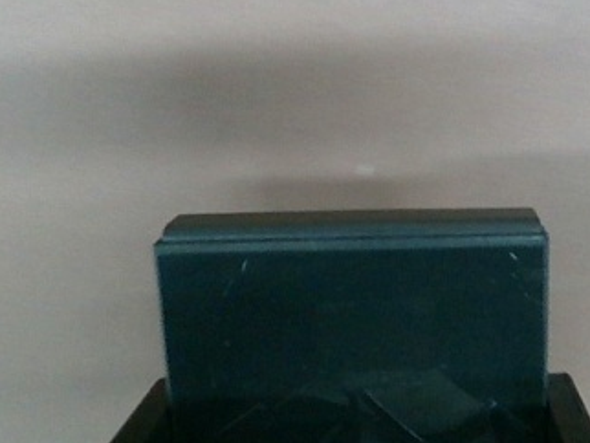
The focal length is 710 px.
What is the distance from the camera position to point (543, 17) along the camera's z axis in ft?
0.596

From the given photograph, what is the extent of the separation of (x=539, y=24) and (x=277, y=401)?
0.391 feet

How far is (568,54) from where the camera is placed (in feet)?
0.602

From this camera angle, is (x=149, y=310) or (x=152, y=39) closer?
(x=152, y=39)

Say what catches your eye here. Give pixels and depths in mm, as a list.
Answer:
- black phone (352, 341): 133 mm

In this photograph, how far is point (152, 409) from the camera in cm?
14.9

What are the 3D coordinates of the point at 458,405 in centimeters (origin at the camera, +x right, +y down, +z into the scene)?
(3.1, 3.4, 13.3)

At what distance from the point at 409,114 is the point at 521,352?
0.088m

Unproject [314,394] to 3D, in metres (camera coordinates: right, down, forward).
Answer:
(0.004, 0.032, 0.137)

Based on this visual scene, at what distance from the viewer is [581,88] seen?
0.610 ft

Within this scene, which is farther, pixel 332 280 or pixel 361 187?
pixel 361 187

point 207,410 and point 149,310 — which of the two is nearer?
point 207,410

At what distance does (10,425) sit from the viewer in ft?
0.841

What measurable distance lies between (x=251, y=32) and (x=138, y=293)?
0.292 ft

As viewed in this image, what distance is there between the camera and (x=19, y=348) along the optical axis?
0.806 feet

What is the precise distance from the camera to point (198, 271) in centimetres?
13.5

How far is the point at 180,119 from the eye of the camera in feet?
0.689

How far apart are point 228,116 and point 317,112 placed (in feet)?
0.085
